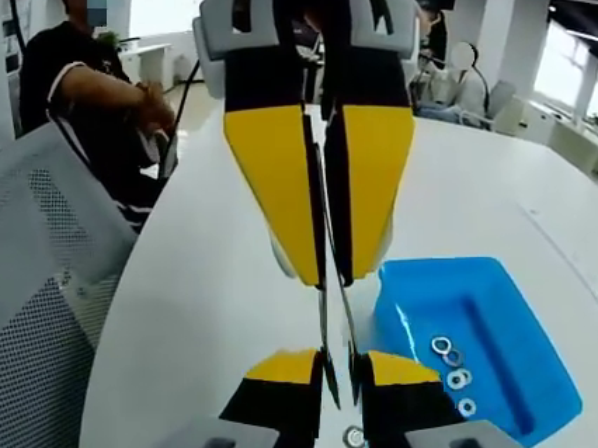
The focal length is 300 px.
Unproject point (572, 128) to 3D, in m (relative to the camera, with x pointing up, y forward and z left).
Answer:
(0.927, 1.820, -2.555)

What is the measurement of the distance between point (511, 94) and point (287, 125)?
2546 millimetres

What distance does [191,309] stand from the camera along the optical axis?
0.778 ft

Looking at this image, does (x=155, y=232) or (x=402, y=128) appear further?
(x=155, y=232)

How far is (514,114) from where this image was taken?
2878 millimetres

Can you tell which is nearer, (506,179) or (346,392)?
(346,392)

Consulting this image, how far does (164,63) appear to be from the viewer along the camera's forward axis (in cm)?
331.4

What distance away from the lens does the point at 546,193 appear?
0.480 meters

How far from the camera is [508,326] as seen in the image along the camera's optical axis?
19.7 centimetres

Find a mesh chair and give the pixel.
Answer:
(21, 297)

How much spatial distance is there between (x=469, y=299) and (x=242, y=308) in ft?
0.698

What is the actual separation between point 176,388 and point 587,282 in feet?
1.649

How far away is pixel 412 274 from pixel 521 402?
0.497ft

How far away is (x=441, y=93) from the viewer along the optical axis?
2093 mm

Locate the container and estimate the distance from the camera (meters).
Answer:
[511, 367], 0.182 meters

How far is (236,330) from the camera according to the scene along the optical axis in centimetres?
22.5

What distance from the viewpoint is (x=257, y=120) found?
0.237ft

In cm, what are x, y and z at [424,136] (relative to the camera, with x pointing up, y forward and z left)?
(20.8, 63.6, -29.2)

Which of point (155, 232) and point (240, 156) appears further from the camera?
point (155, 232)
